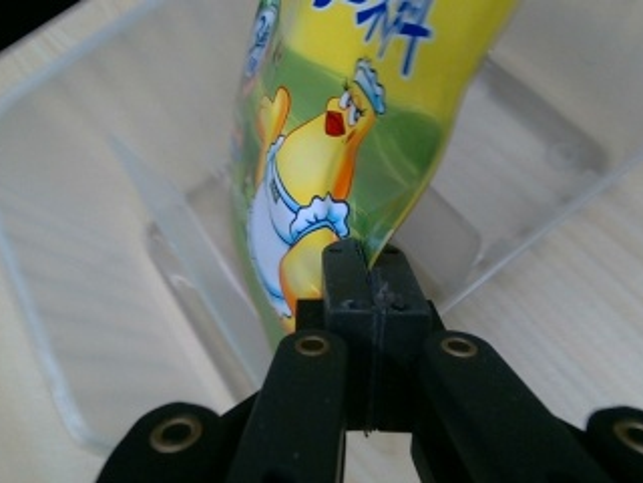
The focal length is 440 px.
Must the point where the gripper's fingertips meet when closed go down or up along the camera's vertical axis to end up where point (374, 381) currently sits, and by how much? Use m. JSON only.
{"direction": "down", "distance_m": 0.018}

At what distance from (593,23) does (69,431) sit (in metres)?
0.337

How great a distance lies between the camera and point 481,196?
21.1 cm

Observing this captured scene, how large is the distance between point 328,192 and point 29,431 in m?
0.197

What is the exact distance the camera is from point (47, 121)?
0.510 feet

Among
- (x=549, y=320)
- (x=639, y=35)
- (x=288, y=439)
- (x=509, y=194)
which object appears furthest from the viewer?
(x=639, y=35)

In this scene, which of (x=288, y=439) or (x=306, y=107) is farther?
(x=306, y=107)

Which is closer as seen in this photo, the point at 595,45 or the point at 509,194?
the point at 509,194

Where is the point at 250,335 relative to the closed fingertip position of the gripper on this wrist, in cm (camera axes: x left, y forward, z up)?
(4.0, 8.9, -3.7)

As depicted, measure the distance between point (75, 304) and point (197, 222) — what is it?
74 millimetres

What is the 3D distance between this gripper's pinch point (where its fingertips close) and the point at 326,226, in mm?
16

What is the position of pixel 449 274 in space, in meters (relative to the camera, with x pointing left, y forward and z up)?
(-0.058, 0.199, -0.015)

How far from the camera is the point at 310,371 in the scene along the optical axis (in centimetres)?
6.5

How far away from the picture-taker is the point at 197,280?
21.5 centimetres

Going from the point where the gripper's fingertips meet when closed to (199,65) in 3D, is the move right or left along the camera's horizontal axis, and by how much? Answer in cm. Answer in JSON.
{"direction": "left", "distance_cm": 5.7}

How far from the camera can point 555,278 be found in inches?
7.55

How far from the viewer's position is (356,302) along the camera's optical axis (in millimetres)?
78

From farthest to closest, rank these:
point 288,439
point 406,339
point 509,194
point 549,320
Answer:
point 509,194 → point 549,320 → point 406,339 → point 288,439

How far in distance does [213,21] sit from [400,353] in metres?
0.151

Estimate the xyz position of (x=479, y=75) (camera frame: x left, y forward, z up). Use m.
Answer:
(-0.085, 0.237, 0.090)

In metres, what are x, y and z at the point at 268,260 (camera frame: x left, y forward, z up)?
(0.014, 0.118, -0.005)

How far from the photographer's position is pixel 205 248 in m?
0.221

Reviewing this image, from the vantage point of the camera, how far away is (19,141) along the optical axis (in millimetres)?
152

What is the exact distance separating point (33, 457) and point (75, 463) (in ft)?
0.071

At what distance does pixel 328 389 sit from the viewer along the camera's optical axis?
61mm

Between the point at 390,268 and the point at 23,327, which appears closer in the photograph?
the point at 390,268

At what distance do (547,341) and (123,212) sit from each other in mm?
198
